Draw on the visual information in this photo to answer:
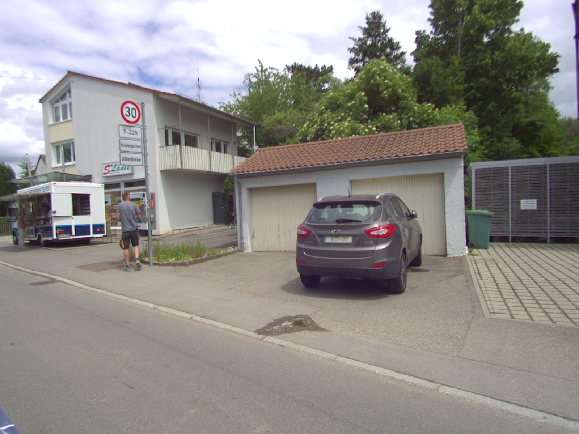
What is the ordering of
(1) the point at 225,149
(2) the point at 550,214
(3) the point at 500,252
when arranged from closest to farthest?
1. (3) the point at 500,252
2. (2) the point at 550,214
3. (1) the point at 225,149

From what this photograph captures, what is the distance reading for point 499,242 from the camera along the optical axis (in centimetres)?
1191

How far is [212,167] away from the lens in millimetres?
21340

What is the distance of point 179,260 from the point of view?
9547 mm

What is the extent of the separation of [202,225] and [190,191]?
92.5 inches

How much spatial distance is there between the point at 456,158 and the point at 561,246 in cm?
447

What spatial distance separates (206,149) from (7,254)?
12.4 m

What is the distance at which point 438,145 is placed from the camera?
9.48 metres

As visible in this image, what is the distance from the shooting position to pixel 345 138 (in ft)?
45.2

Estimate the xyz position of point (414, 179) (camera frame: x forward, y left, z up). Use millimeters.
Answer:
(9758, -3264, 969)

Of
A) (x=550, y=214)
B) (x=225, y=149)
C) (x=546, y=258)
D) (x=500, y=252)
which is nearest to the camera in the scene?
(x=546, y=258)

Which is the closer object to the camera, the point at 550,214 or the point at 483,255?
the point at 483,255

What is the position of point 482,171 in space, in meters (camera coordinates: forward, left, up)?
(11.93, -6.10, 1.40)

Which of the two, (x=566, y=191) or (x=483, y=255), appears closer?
(x=483, y=255)

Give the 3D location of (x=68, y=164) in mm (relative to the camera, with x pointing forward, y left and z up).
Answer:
(22539, 14379, 3356)

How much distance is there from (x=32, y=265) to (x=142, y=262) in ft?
17.1

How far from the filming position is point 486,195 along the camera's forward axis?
39.0 feet

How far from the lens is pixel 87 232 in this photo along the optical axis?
51.5ft

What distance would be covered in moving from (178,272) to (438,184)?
6908 mm

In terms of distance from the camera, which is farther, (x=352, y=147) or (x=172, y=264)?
(x=352, y=147)

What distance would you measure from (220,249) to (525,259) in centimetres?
832

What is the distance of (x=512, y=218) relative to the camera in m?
11.6

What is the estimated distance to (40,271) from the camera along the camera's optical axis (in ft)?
31.8
